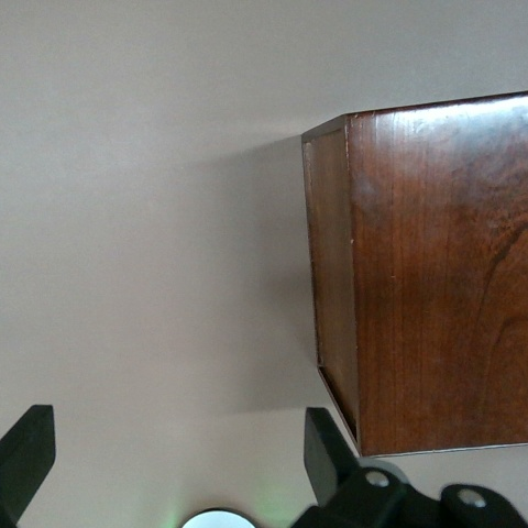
How should I move, left or right, to get my gripper in line with the block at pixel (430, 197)? Tell me briefly.
Easy: right.
What's the forward offset of the block from the fingertips along the tool axis? Tell me briefly.
Around 22.8 centimeters forward.
